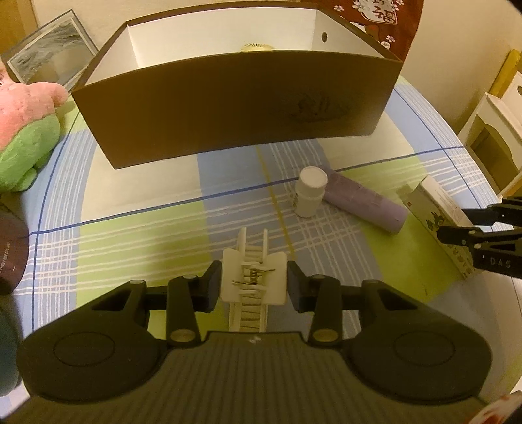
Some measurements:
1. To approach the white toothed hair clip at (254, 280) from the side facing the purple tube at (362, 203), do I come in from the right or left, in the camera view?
right
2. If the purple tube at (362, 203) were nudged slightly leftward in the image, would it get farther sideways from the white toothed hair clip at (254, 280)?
no
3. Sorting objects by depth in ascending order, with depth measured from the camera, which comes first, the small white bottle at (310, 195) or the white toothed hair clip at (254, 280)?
the white toothed hair clip
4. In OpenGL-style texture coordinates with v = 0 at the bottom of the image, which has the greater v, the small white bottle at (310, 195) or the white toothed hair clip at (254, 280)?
the small white bottle
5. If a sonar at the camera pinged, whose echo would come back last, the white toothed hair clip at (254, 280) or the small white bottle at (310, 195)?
the small white bottle
